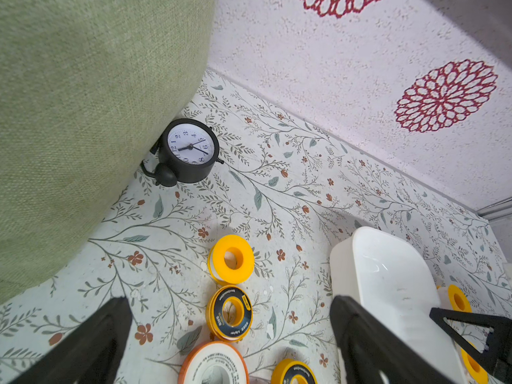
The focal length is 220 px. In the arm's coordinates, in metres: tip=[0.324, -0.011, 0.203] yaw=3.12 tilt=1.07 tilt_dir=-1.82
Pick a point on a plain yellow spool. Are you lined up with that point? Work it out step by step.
Plain yellow spool: at (231, 257)
Going straight down, the gripper lands at: (168, 321)
Offset right in the image ≈ 0.073 m
Offset up in the image ≈ 0.074 m
Image right, in the arm's axes = (cos(yaw), sin(yaw)) = (cos(3.12), sin(3.12)) = (-1.000, 0.022)
Image up, in the arm's axes = (-sin(yaw), cos(yaw)) = (-0.022, -1.000)
Move = offset right * image right + offset up * image up = 0.073 * (-1.000, 0.022) + 0.074 * (-0.022, -1.000) = (-0.075, -0.072) m
Target = tip + move = (0.324, -0.011) + (-0.075, -0.072) = (0.249, -0.083) m
Length of the move = sqrt((-0.075)^2 + (-0.072)^2) = 0.104 m
Lined up (within 0.02 m)? 0.104 >= 0.02, so no
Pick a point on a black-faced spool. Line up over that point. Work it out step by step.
Black-faced spool: at (229, 316)
Going straight down, the gripper lands at: (168, 321)
Offset right in the image ≈ 0.072 m
Offset up in the image ≈ 0.007 m
Image right, in the arm's axes = (cos(yaw), sin(yaw)) = (cos(3.12), sin(3.12)) = (-1.000, 0.022)
Image up, in the arm's axes = (-sin(yaw), cos(yaw)) = (-0.022, -1.000)
Move = offset right * image right + offset up * image up = 0.072 * (-1.000, 0.022) + 0.007 * (-0.022, -1.000) = (-0.072, -0.005) m
Target = tip + move = (0.324, -0.011) + (-0.072, -0.005) = (0.252, -0.016) m
Length of the move = sqrt((-0.072)^2 + (-0.005)^2) = 0.072 m
Lined up already (within 0.02 m)? 0.072 >= 0.02, so no
